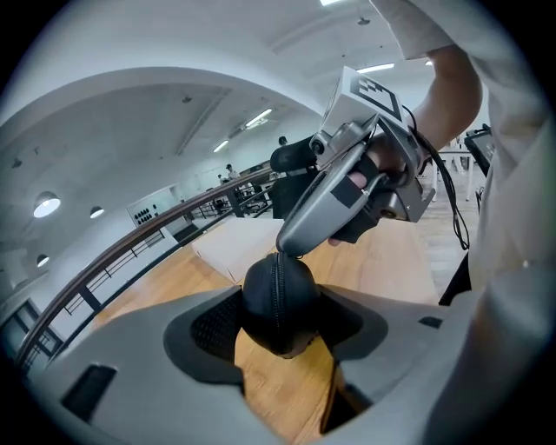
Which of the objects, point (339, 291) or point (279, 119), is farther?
point (279, 119)

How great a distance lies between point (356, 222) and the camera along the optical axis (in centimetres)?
13.8

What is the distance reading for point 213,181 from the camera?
208.21 inches

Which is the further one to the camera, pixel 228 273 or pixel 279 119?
pixel 279 119

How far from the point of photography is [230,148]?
524.2 centimetres

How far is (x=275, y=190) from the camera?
829 mm

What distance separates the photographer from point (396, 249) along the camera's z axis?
232 mm

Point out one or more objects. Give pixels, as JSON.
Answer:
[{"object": "black glasses case", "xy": [278, 301]}]

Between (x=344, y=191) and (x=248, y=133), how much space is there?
5.845m

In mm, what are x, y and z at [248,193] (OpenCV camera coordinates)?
(-736, -743, 3309)

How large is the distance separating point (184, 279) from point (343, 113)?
560mm

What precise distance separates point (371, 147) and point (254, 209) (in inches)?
133.87

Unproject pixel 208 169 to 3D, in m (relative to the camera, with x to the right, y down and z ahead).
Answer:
(-2.968, -2.335, 5.182)

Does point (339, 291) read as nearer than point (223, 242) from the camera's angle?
Yes

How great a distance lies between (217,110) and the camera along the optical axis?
287.6 cm

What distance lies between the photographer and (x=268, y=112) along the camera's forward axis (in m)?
3.512

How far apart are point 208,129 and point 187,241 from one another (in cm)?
474.6

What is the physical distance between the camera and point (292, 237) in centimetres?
9.7
